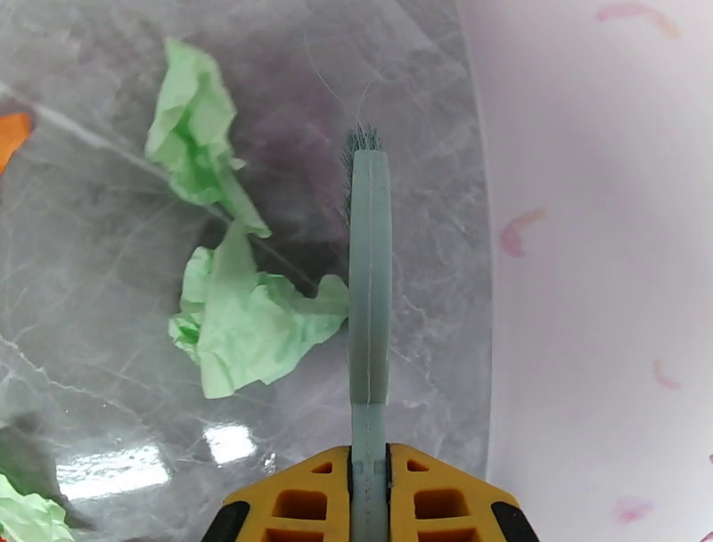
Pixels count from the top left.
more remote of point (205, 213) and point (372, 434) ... point (205, 213)
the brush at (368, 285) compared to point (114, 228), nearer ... the brush at (368, 285)
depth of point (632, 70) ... 0.199 m
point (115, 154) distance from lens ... 0.134 m
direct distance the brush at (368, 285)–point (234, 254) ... 0.078 m
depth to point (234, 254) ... 0.140 m
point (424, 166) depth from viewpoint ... 0.237 m
